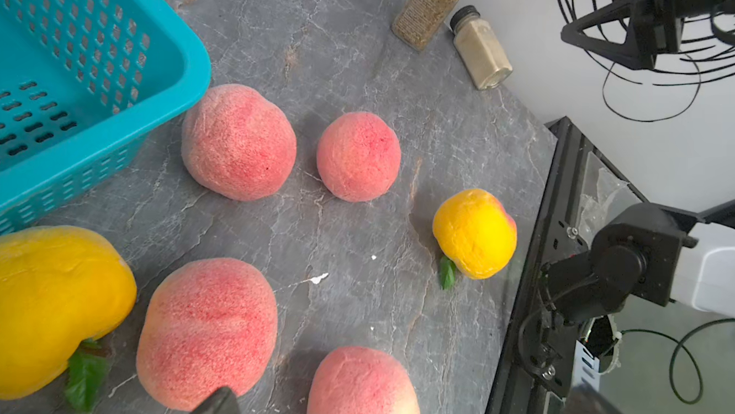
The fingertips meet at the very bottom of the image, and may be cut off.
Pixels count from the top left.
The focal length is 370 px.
The left/right gap between the gripper fingers and the pink-red round toy peach @ (x=206, y=333) measures 10.0 cm left.
Moving straight along its axis, the tool tip reaches the level of the pink-red round toy peach @ (x=206, y=333) after 7.7 cm.
